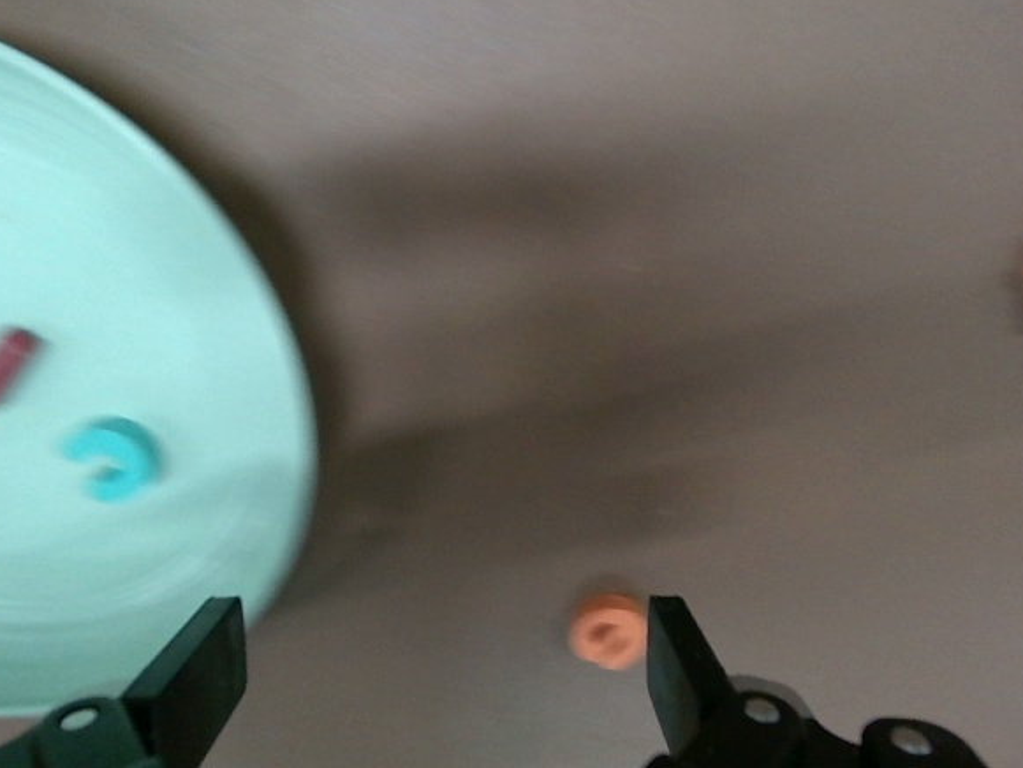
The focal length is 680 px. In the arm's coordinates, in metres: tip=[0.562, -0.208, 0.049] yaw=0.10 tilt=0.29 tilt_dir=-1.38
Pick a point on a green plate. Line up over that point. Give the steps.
Green plate: pixel (66, 229)
Where the gripper would land: (452, 485)
Error right in the picture ~ -0.096 m
Error up in the picture ~ 0.086 m
Picture right, in the arm's axes = (cos(yaw), sin(yaw)) = (cos(0.10), sin(0.10)) = (0.995, 0.100)
Picture up, in the arm's axes = (-sin(yaw), cos(yaw)) = (-0.100, 0.995)
Move = error right * picture right + error up * picture up = -0.096 * (0.995, 0.100) + 0.086 * (-0.100, 0.995) = (-0.104, 0.076) m
Goal = tip + move = (0.562, -0.208) + (-0.104, 0.076) = (0.458, -0.132) m
Length of the move = sqrt((-0.104)**2 + 0.076**2) = 0.129 m
Already lined up (within 0.02 m)? 0.129 >= 0.02, so no
